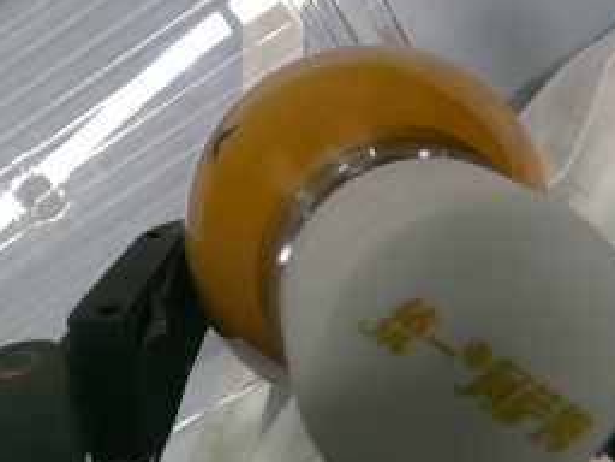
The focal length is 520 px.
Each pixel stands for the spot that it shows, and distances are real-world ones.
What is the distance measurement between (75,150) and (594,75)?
17.5 centimetres

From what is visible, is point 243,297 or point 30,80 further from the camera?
point 30,80

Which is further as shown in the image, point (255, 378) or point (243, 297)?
point (255, 378)

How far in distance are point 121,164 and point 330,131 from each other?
0.147m

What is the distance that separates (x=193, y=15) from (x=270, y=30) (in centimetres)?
2.9

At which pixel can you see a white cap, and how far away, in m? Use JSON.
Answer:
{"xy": [378, 258], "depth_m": 0.048}

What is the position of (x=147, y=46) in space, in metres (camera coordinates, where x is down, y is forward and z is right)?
(-0.068, 0.190, -0.059)

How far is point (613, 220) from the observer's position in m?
0.156

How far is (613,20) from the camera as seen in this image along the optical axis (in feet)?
0.669

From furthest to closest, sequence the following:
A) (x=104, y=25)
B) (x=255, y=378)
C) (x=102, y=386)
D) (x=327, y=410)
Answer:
(x=255, y=378), (x=104, y=25), (x=102, y=386), (x=327, y=410)

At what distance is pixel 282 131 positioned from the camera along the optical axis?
2.92 inches

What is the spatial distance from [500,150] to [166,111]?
148mm

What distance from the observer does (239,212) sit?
0.248ft

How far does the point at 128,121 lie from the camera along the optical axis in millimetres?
196

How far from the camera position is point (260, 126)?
0.076m

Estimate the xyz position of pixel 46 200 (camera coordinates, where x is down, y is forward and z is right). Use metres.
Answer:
(-0.012, 0.200, -0.101)

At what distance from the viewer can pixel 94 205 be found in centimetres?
20.2

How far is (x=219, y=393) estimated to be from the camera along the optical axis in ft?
0.681
